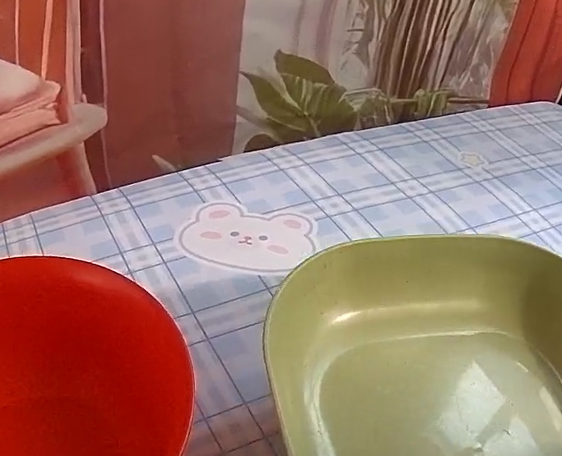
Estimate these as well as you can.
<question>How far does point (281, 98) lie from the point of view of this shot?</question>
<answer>53.4 cm</answer>
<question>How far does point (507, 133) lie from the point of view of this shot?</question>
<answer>41.2 cm</answer>
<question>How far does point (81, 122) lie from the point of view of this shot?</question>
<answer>45.6 cm</answer>
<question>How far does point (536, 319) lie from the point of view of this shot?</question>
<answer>21.3 cm</answer>
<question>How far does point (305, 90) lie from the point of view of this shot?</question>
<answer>54.0 cm</answer>
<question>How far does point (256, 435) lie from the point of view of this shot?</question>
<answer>20.8 cm</answer>
